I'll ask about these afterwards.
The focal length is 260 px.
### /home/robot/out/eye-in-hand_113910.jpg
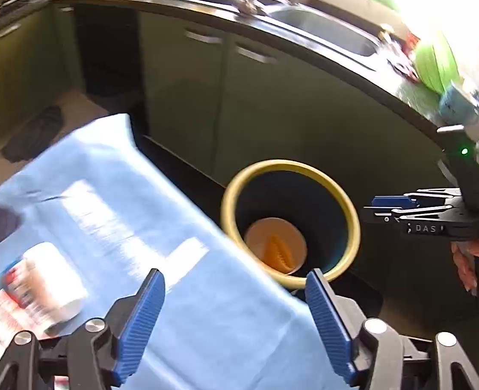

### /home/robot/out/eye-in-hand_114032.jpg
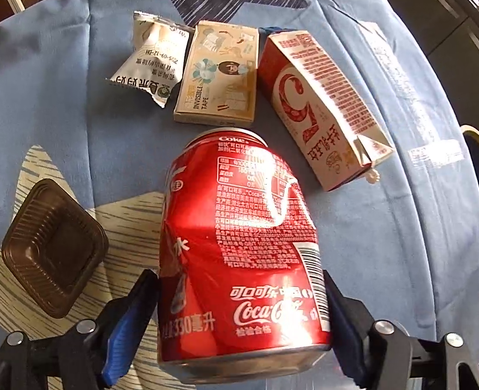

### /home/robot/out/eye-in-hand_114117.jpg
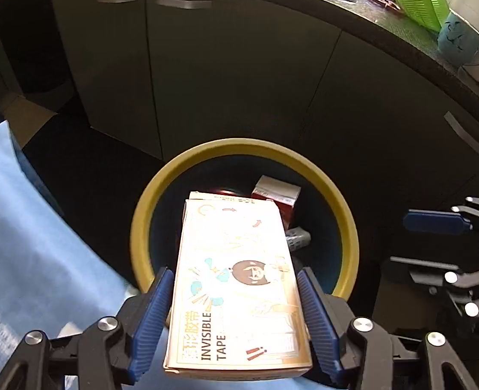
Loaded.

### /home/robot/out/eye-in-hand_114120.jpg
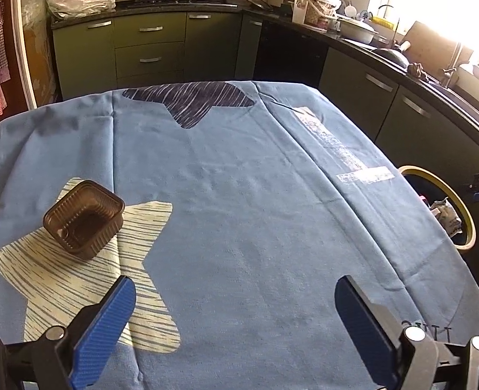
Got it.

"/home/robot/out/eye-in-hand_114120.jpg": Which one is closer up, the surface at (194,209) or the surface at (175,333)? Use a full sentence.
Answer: Between the surface at (194,209) and the surface at (175,333), the one that comes first in depth is the surface at (175,333).
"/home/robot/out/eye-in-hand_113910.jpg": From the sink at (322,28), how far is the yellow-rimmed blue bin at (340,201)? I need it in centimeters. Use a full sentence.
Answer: Taking depth into account, the sink at (322,28) and the yellow-rimmed blue bin at (340,201) are 76.6 centimeters apart.
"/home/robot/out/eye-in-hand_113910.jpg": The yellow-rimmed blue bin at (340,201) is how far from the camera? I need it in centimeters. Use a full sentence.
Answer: The yellow-rimmed blue bin at (340,201) is at a depth of 45.6 centimeters.
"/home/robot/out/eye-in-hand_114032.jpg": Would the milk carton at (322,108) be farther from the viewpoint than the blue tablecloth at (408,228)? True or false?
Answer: False.
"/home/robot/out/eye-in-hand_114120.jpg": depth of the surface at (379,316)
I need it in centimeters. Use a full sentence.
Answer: From where the picture was taken, the surface at (379,316) is about 7.5 centimeters away.
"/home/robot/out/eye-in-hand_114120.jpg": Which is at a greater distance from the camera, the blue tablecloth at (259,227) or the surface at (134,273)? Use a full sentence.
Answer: Comparing how far the blue tablecloth at (259,227) and the surface at (134,273) are from the camera, the farther is the blue tablecloth at (259,227).
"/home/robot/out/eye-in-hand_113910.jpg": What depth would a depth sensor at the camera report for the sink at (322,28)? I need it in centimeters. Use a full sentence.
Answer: Looking through the camera, the sink at (322,28) is about 82.9 centimeters away.
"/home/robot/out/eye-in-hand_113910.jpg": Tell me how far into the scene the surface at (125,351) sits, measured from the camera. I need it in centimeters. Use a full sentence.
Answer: From where the picture was taken, the surface at (125,351) is about 6.5 centimeters away.
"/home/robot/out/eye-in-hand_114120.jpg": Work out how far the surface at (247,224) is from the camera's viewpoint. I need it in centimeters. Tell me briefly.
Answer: The surface at (247,224) is at a depth of 26.6 centimeters.
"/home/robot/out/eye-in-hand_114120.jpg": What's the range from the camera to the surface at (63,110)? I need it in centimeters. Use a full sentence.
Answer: The surface at (63,110) appears at a camera distance of 35.3 centimeters.
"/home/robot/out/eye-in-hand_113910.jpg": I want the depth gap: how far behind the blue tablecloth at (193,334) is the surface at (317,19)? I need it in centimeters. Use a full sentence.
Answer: Measured from the camera, the surface at (317,19) sits behind the blue tablecloth at (193,334) by 57.2 centimeters.
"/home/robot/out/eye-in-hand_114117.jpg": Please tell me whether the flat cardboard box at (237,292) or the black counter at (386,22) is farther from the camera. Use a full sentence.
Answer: Of the flat cardboard box at (237,292) and the black counter at (386,22), the one with the larger depth is the black counter.
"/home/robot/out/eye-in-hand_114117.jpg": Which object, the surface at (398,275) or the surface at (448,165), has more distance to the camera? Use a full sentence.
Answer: Of the surface at (398,275) and the surface at (448,165), the more remote from the camera is the surface at (448,165).
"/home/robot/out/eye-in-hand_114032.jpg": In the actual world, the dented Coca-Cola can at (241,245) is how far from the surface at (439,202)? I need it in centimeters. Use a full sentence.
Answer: The vector from the dented Coca-Cola can at (241,245) to the surface at (439,202) has a length of 24.8 centimeters.
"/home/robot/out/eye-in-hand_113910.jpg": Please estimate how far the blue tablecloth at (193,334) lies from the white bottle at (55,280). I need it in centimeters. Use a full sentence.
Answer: The distance separating the blue tablecloth at (193,334) and the white bottle at (55,280) is roughly 15.8 centimeters.
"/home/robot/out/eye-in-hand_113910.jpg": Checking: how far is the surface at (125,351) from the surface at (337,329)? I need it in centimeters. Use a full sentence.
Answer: The surface at (125,351) and the surface at (337,329) are 7.0 centimeters apart.
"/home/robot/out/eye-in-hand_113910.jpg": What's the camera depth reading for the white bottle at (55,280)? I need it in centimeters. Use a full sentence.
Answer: The photo places the white bottle at (55,280) at a depth of 21.1 centimeters.
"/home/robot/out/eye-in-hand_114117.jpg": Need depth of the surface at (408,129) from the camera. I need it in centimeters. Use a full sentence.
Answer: The surface at (408,129) appears at a camera distance of 43.0 centimeters.
